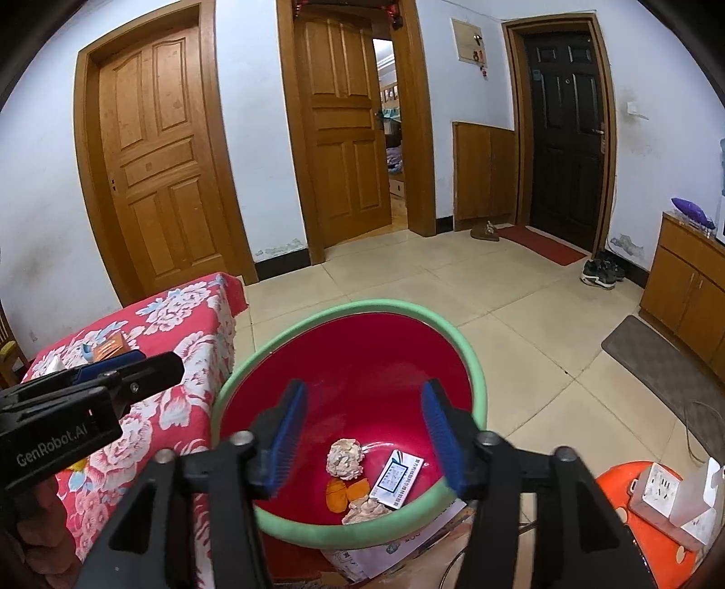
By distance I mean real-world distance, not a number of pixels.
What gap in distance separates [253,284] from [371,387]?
4.871 feet

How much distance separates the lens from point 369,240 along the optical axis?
2.022 m

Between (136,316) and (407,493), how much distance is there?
1.606ft

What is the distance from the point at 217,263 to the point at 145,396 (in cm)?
181.8

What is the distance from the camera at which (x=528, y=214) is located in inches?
82.42

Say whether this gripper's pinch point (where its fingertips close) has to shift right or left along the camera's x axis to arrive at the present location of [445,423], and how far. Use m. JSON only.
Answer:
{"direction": "right", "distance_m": 0.027}

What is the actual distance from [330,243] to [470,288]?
3.569ft

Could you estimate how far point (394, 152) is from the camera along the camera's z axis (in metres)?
2.693

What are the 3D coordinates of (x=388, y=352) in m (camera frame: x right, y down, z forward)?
(0.028, 0.042, 0.311)

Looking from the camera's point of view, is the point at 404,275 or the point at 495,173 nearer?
the point at 404,275

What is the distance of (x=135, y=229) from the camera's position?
129.4 centimetres

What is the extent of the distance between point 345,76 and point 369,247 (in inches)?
52.30

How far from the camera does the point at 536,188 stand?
6.264 ft

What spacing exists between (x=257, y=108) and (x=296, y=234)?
2.678 ft

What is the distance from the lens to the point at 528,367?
857mm

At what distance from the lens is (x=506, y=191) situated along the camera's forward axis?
198.8cm

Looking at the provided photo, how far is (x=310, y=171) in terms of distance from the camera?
146.9 cm

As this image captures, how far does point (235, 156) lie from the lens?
122.2cm

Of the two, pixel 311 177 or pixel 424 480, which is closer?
pixel 424 480

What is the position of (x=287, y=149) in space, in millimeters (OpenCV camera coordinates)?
(-420, -927, 1324)

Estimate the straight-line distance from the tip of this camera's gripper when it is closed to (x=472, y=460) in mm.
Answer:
68

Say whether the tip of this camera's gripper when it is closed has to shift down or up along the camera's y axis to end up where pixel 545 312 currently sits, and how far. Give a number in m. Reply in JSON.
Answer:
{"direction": "up", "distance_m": 0.047}

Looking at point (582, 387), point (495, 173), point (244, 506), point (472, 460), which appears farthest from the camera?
point (495, 173)

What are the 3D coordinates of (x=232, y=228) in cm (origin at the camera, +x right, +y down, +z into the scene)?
(-74.9, -49.7, 142.4)

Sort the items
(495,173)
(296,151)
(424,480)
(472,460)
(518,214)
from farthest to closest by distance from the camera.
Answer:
(518,214) > (495,173) > (296,151) > (424,480) > (472,460)

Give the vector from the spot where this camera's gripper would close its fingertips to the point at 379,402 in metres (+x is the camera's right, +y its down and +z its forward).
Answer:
(0.021, 0.081, 0.233)

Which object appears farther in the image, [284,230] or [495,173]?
[495,173]
